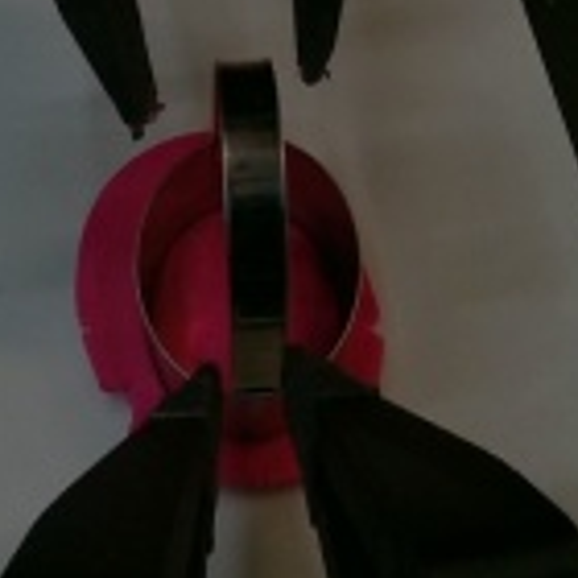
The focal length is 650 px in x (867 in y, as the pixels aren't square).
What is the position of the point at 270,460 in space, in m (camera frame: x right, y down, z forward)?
(-0.005, 0.033, 0.166)

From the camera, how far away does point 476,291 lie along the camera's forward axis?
0.638 feet

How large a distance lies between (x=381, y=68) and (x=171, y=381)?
110mm

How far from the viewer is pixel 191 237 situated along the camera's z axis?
17.4 centimetres

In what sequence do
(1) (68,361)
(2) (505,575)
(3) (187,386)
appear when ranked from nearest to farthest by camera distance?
(2) (505,575) < (3) (187,386) < (1) (68,361)

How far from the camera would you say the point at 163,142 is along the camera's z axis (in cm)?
18.4

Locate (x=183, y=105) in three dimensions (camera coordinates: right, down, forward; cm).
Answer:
(-3.4, -4.4, 20.5)

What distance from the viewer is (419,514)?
0.275 ft

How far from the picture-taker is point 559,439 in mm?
183

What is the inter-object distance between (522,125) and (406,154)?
40 mm

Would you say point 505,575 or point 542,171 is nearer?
point 505,575

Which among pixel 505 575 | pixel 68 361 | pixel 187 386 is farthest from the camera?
pixel 68 361

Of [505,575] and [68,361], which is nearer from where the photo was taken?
[505,575]

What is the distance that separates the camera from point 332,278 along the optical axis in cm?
17.7

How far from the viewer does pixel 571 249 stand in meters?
0.202

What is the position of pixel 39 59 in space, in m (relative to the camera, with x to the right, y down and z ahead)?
(-0.082, -0.056, 0.206)

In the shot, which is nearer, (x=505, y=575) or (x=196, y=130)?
(x=505, y=575)

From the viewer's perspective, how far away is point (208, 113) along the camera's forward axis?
0.671ft

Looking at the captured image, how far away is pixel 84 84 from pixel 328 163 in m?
0.081

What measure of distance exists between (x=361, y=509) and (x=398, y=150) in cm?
12.7

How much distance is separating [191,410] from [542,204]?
0.135 meters

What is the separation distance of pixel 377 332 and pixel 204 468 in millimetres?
83

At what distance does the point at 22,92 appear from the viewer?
202mm
